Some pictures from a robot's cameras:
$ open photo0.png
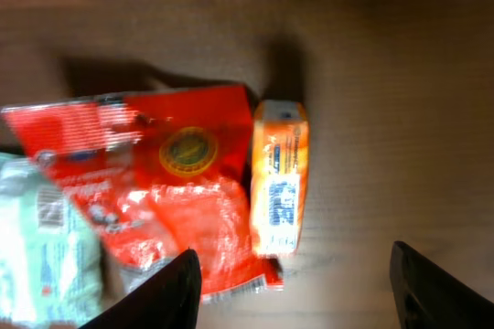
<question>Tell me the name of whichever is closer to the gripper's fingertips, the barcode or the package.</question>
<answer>the package</answer>
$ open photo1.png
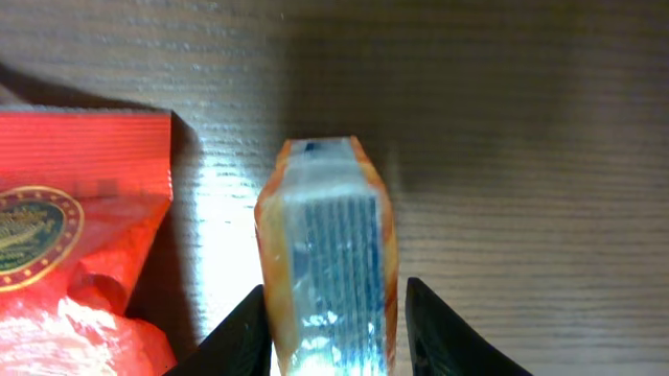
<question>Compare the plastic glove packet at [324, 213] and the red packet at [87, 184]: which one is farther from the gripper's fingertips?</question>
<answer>the red packet</answer>
